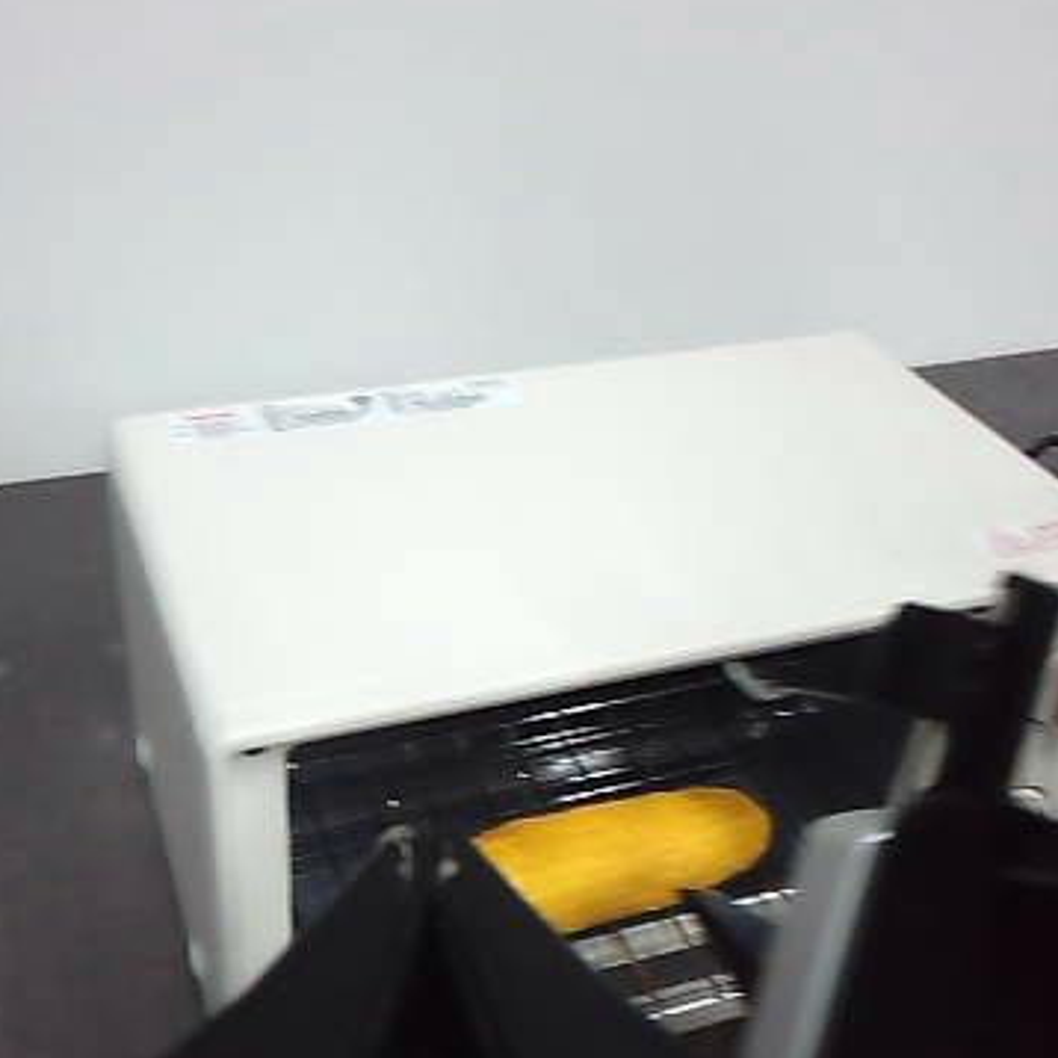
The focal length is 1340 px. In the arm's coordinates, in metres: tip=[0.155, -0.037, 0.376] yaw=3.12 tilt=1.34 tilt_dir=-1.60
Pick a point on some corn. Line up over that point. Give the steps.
Corn: at (619, 858)
Where the gripper would land: below the picture
Gap right in the picture ~ 0.079 m
Gap up in the picture ~ 0.268 m
Picture right, in the arm's axes = (cos(yaw), sin(yaw)) = (cos(3.12), sin(3.12)) = (-1.000, 0.022)
Picture up, in the arm's axes = (-sin(yaw), cos(yaw)) = (-0.022, -1.000)
Move = gap right * picture right + gap up * picture up = 0.079 * (-1.000, 0.022) + 0.268 * (-0.022, -1.000) = (-0.085, -0.266) m
New position = tip + move = (0.155, -0.037) + (-0.085, -0.266) = (0.070, -0.303) m
Length of the move = sqrt((-0.085)**2 + (-0.266)**2) = 0.279 m
Lined up before moving (within 0.02 m)? 0.279 >= 0.02, so no
